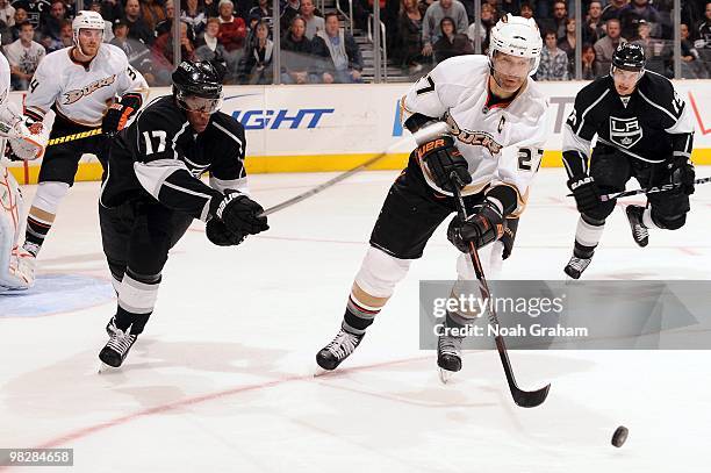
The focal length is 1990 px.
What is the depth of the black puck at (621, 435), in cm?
458.4
